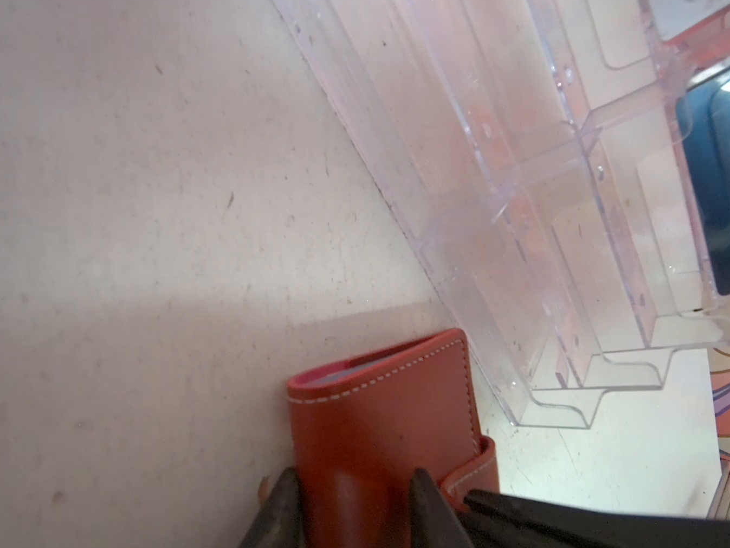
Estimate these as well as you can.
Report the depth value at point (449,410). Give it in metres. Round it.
Roughly 0.11 m
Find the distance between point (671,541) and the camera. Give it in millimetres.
Roughly 75 mm
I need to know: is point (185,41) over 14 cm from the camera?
No
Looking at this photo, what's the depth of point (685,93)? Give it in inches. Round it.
Roughly 5 in
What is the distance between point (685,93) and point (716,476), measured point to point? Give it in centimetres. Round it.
Roughly 58 cm
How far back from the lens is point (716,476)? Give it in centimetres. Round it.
Roughly 48 cm
